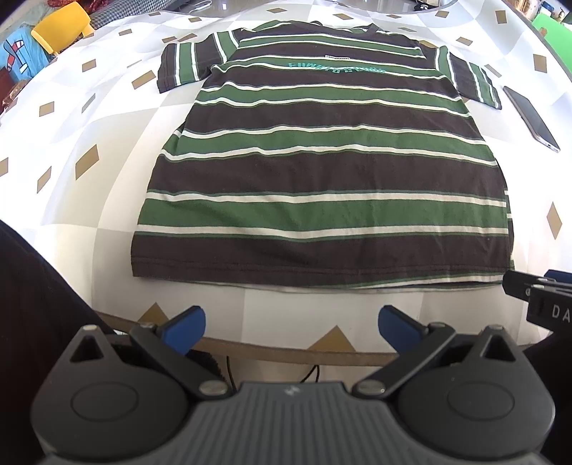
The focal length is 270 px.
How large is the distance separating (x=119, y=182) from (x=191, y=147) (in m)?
0.09

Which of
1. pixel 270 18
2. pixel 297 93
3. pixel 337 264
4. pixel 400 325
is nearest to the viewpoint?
pixel 400 325

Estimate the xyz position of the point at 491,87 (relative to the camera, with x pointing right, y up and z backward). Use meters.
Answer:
(0.358, 0.284, -0.312)

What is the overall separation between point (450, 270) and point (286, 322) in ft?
0.56

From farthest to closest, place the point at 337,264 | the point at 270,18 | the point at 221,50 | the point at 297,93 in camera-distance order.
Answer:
the point at 270,18 → the point at 221,50 → the point at 297,93 → the point at 337,264

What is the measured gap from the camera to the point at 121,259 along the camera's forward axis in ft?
0.74

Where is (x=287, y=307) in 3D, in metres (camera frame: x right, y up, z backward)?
(-0.003, -0.054, -0.233)

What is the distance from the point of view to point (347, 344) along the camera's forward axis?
0.769ft

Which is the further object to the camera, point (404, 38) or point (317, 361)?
point (404, 38)

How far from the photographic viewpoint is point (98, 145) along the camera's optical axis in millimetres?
281

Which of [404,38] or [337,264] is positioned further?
[404,38]

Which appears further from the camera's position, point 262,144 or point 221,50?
point 221,50

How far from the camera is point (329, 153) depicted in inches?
9.69

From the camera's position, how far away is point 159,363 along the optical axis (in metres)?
0.07

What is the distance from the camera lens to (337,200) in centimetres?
23.2

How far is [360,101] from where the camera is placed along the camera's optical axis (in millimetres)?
281

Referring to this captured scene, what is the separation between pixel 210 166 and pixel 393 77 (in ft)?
0.94

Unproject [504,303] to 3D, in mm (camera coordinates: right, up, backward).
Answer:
(250, -67, -233)

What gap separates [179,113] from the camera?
29.2cm

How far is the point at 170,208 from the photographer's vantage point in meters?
0.23

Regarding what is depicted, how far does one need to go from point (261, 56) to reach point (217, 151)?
20.4 centimetres

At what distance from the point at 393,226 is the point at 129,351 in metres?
0.22

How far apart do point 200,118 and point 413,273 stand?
0.920 feet
